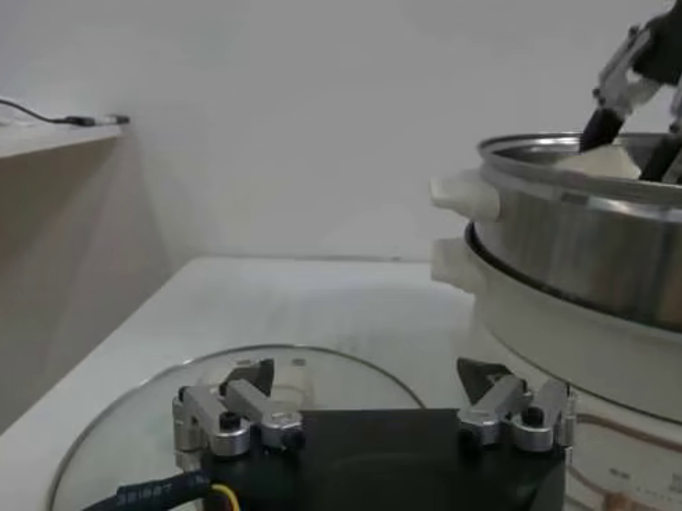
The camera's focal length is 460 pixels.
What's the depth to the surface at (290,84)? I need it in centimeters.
64.9cm.
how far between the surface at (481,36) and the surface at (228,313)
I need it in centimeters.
48.9cm.
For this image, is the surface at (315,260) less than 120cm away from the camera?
Yes.
